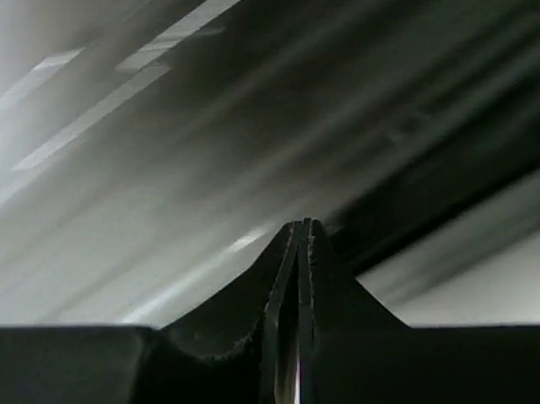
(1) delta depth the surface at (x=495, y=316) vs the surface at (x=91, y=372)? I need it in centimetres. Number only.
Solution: 24.2
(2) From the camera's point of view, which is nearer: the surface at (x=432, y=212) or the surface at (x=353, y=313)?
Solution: surface at (x=353, y=313)
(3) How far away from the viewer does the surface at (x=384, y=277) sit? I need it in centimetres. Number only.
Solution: 31.0
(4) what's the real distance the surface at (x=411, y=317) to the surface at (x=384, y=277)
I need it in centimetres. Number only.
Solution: 2.7
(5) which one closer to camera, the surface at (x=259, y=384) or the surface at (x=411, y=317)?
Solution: surface at (x=259, y=384)
